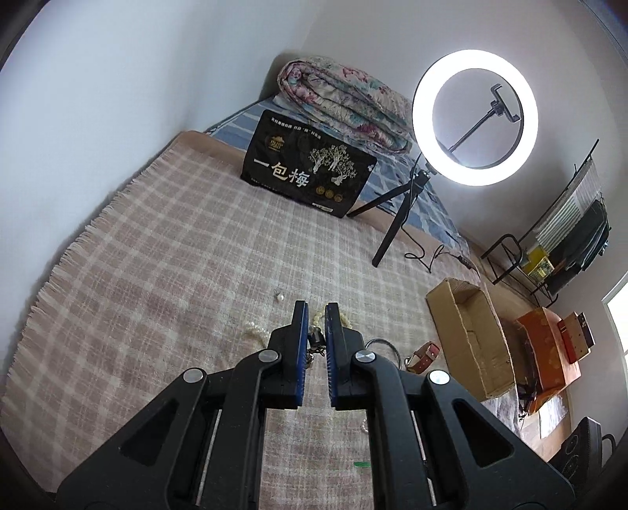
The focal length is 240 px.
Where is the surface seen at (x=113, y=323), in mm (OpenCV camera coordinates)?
(-218, 81, 184)

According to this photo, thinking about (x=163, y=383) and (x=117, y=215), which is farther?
(x=117, y=215)

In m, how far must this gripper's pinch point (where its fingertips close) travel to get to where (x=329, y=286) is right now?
0.243

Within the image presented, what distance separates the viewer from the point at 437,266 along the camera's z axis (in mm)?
580

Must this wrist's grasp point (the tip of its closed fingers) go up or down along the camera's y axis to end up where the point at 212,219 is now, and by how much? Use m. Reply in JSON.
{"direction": "up", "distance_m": 0.078}

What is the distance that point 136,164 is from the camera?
328mm

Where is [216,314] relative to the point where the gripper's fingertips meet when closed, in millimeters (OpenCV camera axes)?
(-113, 43, 127)

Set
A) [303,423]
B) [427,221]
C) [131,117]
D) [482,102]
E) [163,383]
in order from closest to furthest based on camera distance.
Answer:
[163,383] < [303,423] < [131,117] < [427,221] < [482,102]

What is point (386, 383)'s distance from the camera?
0.065 metres

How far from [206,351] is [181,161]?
1.181ft

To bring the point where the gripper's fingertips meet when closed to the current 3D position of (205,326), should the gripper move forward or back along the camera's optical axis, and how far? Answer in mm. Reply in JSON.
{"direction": "forward", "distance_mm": 111}

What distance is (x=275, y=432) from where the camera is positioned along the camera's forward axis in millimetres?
197

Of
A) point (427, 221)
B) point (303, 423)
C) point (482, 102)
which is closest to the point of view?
point (303, 423)

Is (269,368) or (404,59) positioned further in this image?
(404,59)

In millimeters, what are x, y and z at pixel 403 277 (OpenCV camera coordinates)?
(184, 61, 479)

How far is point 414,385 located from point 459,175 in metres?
0.430

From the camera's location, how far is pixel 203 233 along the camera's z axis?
0.324m

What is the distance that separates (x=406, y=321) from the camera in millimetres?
392

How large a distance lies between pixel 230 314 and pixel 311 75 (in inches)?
39.98

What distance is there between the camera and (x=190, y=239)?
0.305 m

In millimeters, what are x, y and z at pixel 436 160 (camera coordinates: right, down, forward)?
(215, -154, 369)

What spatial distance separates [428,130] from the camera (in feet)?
1.094

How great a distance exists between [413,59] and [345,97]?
0.716 metres

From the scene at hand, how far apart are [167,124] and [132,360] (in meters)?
0.418

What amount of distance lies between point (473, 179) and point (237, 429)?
0.491m

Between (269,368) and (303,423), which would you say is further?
(303,423)

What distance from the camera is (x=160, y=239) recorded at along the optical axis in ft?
0.916
